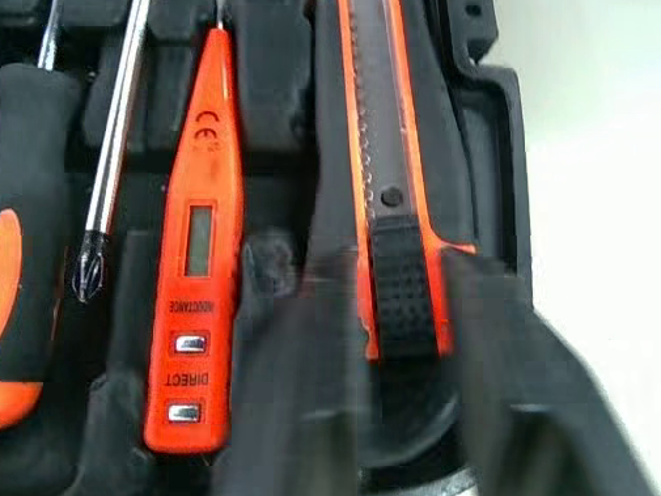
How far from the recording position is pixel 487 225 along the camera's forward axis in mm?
125

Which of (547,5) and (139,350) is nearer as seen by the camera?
(139,350)

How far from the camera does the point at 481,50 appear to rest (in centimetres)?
13.9

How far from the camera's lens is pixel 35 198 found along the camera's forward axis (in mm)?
117

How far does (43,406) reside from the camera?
0.11 meters

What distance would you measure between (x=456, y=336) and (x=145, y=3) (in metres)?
0.12

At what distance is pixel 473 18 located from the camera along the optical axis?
0.447ft

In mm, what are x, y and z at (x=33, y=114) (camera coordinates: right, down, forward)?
(-70, -32, 124)

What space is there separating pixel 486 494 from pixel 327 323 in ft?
0.11

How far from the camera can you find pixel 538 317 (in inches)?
3.01

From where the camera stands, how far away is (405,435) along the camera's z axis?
101mm

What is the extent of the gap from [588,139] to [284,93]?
97 mm

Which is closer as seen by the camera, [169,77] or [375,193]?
[375,193]

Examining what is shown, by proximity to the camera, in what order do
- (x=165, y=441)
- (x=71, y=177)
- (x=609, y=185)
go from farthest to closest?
1. (x=609, y=185)
2. (x=71, y=177)
3. (x=165, y=441)

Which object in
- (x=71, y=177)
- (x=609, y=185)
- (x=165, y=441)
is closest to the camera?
(x=165, y=441)

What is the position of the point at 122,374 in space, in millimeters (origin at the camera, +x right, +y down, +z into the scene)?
(-43, 26, 110)

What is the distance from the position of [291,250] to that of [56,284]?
0.05 m

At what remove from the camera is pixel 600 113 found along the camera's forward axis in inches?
6.36

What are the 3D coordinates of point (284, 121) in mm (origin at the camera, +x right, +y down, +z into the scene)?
(-11, -32, 131)

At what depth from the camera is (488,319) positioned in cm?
7.8

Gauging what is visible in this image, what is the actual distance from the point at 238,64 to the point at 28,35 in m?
0.06

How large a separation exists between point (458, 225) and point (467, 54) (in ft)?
0.18

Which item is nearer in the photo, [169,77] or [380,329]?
[380,329]
